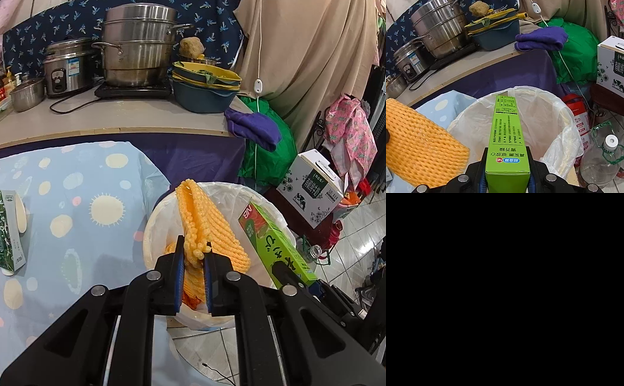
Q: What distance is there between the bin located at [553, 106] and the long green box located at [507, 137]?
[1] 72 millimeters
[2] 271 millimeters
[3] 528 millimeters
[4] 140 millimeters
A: 4
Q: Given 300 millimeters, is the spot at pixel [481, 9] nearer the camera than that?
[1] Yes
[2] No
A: 2
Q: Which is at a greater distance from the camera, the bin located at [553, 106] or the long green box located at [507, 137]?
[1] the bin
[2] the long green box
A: 1
